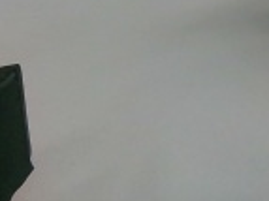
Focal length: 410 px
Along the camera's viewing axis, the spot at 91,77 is 255 millimetres out.
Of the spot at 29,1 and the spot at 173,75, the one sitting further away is the spot at 29,1.
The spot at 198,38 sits 284 millimetres from the camera.
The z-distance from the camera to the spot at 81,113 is 234 millimetres.
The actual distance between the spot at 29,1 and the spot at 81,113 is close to 129 millimetres.
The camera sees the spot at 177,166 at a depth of 207 millimetres.
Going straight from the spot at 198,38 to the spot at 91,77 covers 82 millimetres.
